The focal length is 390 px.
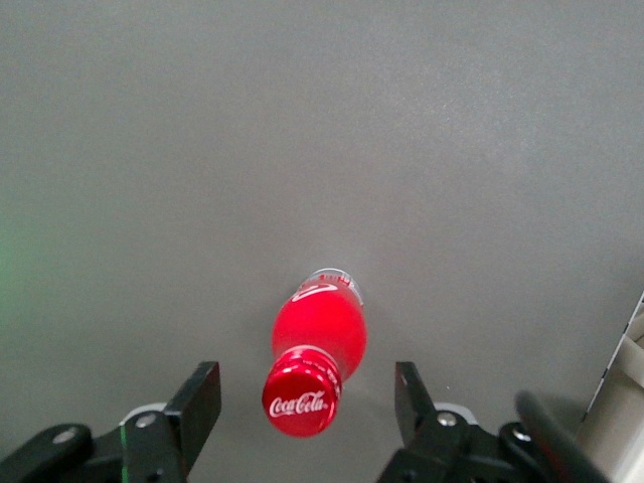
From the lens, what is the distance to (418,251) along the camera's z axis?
1.014 ft

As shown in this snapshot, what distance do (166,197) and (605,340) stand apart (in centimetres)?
37.4

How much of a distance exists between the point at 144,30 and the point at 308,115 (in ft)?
0.483

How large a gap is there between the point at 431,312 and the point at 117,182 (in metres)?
0.277

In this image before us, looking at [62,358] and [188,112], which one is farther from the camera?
[62,358]

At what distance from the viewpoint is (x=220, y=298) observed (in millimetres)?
319

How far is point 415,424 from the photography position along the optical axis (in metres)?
0.105

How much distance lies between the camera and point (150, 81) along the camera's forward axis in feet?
1.009

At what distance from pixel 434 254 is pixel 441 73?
14.0 cm

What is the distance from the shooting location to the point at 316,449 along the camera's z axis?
0.328 meters

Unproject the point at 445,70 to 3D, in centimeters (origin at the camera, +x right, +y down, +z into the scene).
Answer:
(9.2, -13.2, 29.8)

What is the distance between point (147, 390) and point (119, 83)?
25.6 cm

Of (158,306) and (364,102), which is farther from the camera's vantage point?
(158,306)

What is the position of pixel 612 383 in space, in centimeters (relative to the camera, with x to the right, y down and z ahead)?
(23.8, 11.8, 32.0)

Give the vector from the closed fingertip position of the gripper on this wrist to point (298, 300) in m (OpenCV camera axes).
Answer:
(-0.004, -0.024, 0.040)

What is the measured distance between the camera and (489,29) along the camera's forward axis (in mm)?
294

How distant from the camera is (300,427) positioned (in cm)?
13.1

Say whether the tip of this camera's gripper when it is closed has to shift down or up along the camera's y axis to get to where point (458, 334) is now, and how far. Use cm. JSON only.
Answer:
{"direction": "down", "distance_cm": 2.2}

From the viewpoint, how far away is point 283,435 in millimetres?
328

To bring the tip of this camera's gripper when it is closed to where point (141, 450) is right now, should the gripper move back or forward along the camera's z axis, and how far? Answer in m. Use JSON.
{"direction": "back", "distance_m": 0.065}

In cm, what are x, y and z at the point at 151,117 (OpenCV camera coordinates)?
(-14.1, -10.1, 31.0)

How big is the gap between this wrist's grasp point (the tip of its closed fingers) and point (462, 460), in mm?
79

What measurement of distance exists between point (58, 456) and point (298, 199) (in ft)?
0.779

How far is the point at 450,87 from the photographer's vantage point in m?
0.298
